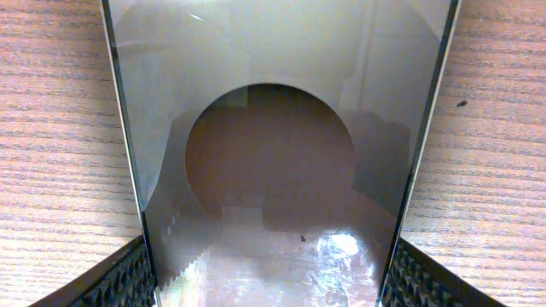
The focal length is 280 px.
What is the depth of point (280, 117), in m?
0.074
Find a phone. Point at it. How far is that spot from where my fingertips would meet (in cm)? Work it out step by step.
Where the fingertips would meet: at (272, 251), depth ~ 9.5 cm
Phone: at (277, 89), depth ~ 7.1 cm
Ahead = object depth - fingertip depth = 7.1 - 9.5 = -2.4 cm
Right of the fingertips ~ 0.2 cm
Down from the fingertips ~ -5.0 cm
Straight-line distance = sqrt(ahead**2 + right**2 + down**2) = sqrt((-2.4)**2 + 0.2**2 + (-5.0)**2) = 5.5 cm
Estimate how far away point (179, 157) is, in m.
0.077
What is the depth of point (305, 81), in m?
0.070
